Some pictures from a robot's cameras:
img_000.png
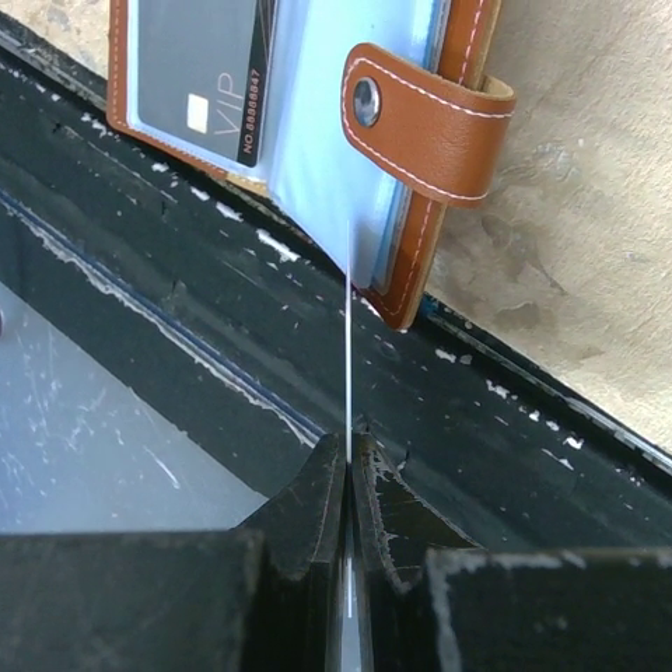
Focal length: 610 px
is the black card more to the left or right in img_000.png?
left
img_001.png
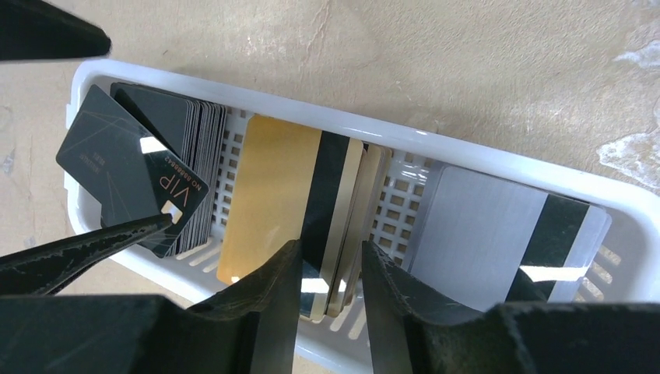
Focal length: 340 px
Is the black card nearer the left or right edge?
left
